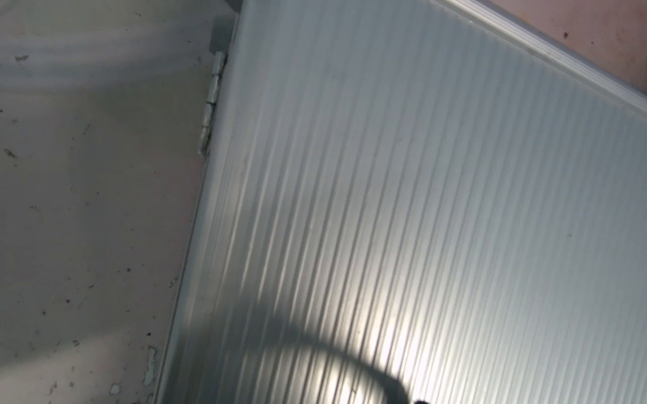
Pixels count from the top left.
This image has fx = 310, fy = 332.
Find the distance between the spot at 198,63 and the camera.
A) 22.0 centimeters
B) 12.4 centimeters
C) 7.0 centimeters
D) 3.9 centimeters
B
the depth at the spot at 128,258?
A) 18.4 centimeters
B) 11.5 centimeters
B
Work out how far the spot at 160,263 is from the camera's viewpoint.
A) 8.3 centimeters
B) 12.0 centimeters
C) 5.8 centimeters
B
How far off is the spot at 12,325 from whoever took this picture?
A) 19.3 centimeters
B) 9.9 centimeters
B
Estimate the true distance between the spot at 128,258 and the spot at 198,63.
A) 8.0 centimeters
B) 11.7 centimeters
A
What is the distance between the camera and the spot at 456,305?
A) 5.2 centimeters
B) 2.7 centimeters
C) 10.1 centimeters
C
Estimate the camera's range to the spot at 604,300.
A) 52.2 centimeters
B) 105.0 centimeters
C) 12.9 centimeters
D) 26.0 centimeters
C
